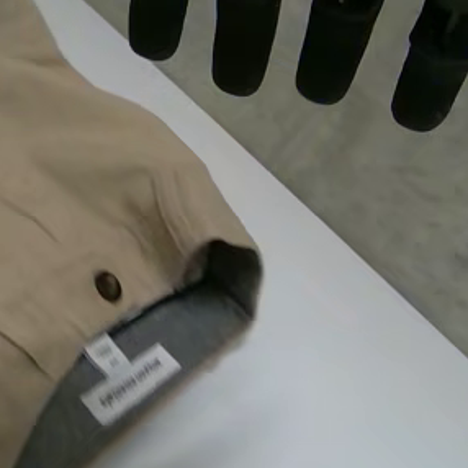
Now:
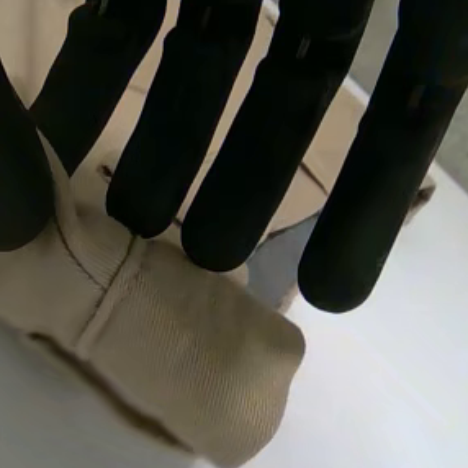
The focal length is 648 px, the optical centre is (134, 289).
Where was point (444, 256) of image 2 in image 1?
[411, 403]
